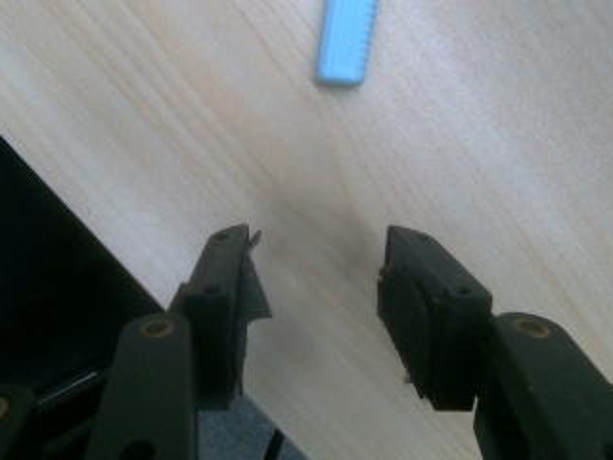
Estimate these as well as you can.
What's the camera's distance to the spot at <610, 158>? 12.5 cm
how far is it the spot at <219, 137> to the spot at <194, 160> 1.0 cm
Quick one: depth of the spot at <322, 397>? 14.3 cm
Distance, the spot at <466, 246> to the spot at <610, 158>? 4.7 cm
